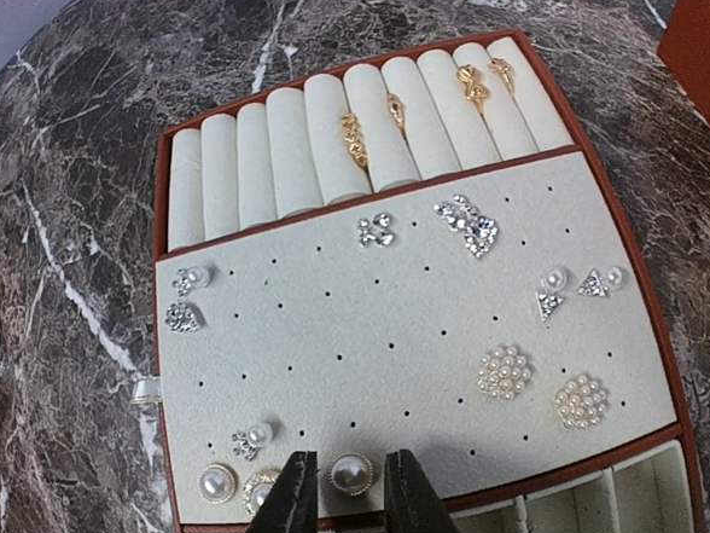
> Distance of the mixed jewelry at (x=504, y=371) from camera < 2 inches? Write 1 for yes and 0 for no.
0
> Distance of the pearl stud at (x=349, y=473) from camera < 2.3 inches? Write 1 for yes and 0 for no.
0
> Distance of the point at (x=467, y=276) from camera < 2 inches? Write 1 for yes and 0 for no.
0
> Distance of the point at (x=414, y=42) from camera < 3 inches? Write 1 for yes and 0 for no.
0
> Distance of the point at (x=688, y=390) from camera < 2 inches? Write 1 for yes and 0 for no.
0
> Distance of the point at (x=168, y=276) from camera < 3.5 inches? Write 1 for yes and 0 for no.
0
